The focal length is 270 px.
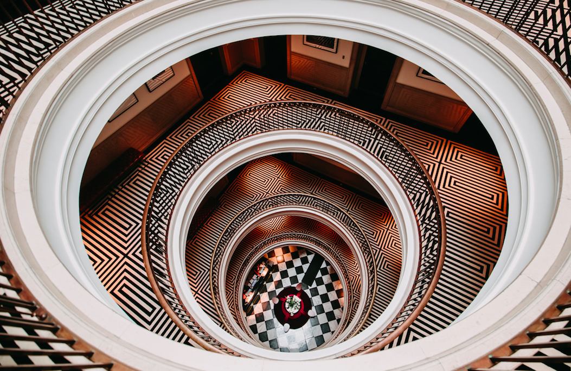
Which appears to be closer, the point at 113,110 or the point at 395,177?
the point at 113,110

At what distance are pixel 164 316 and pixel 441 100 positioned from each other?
28.2 ft

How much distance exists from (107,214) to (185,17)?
483 centimetres

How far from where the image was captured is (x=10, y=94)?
10.9ft

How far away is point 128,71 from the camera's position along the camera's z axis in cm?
481

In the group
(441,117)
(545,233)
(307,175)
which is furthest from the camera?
(307,175)

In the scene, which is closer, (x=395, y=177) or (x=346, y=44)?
(x=395, y=177)

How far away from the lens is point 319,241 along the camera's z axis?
11102 millimetres

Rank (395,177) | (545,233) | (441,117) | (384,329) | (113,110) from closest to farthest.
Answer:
(545,233)
(384,329)
(113,110)
(395,177)
(441,117)

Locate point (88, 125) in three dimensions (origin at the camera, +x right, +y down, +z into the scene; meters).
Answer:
(-3.08, -0.94, 4.23)

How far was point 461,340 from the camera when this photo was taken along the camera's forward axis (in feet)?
6.91

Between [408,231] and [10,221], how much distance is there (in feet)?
19.1

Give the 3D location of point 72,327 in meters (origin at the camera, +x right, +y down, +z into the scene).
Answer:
(-1.60, 1.06, 2.04)

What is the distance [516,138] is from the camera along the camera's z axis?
3773 mm

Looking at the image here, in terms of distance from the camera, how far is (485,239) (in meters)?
5.82

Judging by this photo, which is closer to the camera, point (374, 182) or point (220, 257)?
point (374, 182)

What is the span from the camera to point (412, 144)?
784cm

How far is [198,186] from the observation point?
21.0 feet

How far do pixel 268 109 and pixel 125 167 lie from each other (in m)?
4.03

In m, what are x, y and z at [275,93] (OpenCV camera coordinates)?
(-0.34, -3.26, 9.55)

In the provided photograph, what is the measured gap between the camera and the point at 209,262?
8.28m

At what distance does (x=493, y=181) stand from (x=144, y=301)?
8732 mm

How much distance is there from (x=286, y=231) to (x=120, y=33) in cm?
851
